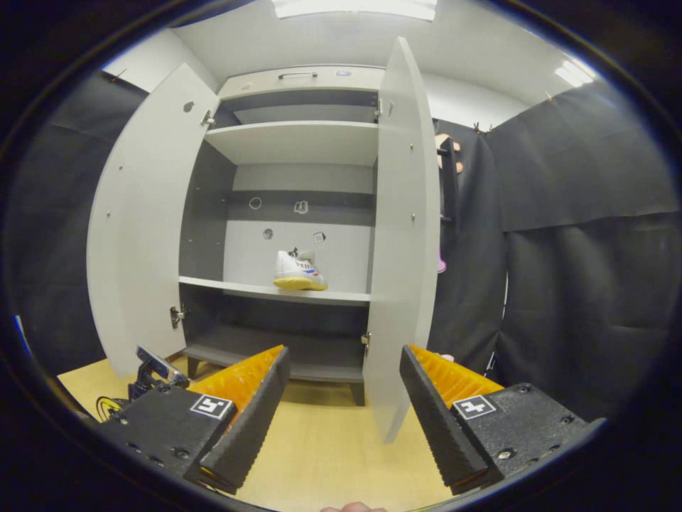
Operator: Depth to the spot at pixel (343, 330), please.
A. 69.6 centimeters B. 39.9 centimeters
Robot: A.
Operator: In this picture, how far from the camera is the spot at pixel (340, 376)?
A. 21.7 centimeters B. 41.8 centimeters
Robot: B.
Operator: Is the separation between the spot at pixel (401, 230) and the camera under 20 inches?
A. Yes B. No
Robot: A.
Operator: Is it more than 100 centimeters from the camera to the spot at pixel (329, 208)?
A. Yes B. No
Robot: B.
